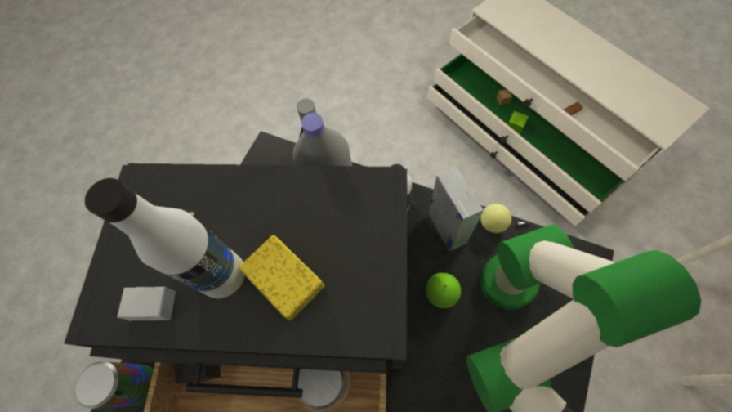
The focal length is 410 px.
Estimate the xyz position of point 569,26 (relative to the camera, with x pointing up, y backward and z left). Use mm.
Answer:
(651, -1480, -740)

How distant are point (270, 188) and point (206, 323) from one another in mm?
189

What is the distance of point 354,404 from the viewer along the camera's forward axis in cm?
67.9

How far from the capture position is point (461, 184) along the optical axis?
2.194 feet

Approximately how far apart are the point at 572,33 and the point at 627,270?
1.35 metres

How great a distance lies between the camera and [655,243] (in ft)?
5.15

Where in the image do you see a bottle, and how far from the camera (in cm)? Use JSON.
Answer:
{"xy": [168, 239], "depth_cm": 36.0}

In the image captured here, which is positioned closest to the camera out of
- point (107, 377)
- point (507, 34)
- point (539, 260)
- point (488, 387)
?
point (488, 387)

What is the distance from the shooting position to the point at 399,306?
1.594 ft

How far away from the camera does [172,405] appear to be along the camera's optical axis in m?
0.68

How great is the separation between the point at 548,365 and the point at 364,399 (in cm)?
32.6

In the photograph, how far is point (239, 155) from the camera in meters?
1.84

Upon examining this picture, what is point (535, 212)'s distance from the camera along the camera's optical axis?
5.408 ft

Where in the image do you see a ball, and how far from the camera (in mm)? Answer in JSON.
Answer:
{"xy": [496, 218], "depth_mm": 761}

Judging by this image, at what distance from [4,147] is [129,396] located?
1937 millimetres

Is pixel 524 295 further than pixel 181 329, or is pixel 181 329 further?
pixel 524 295

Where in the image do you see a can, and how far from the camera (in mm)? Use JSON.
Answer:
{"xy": [113, 385], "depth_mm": 615}

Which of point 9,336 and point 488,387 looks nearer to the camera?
point 488,387

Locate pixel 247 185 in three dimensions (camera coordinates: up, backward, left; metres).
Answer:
(0.029, -0.566, 0.165)

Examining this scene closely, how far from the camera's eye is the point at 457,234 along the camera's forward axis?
706mm
